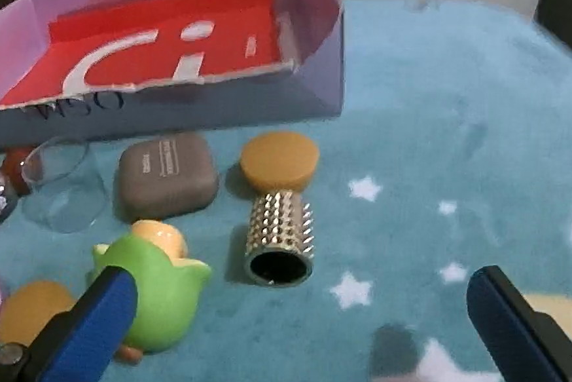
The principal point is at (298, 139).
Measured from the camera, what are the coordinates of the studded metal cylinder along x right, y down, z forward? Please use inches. (-0.3, 1.3, 5.5)
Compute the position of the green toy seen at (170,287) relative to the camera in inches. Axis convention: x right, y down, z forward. (-1.7, 1.7, 4.9)
